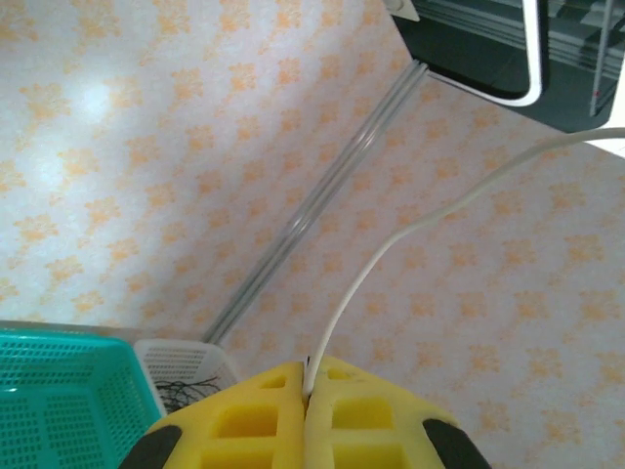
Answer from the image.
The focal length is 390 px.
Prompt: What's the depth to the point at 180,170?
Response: The camera's distance to the point at 180,170 comes out to 0.666 meters.

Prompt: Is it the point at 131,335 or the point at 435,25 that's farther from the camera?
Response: Of the pair the point at 131,335 and the point at 435,25, the one farther out is the point at 435,25.

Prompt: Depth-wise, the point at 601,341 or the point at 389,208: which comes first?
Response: The nearer to the camera, of the point at 601,341 and the point at 389,208, is the point at 601,341.

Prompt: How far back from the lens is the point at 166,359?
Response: The point at 166,359 lies at roughly 0.859 meters from the camera.

